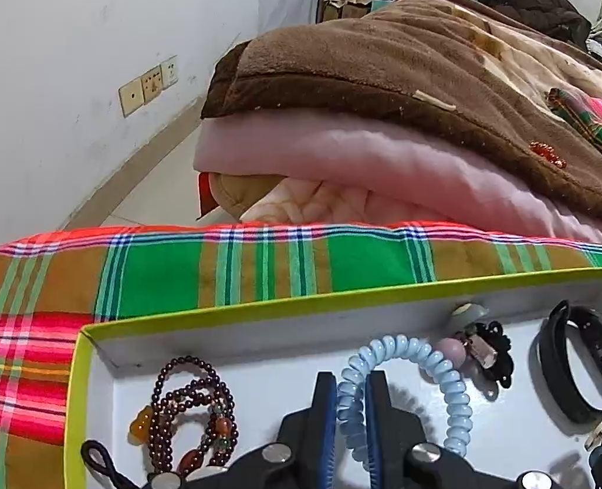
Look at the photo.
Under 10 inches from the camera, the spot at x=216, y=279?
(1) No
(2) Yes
(2) Yes
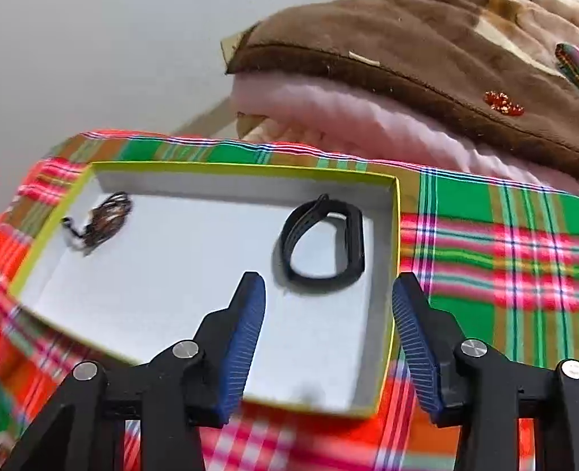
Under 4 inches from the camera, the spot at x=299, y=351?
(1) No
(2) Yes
(1) No
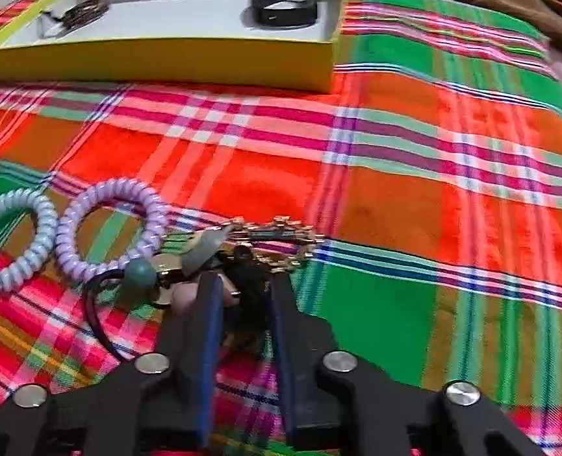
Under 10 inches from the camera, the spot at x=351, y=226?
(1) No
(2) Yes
(2) Yes
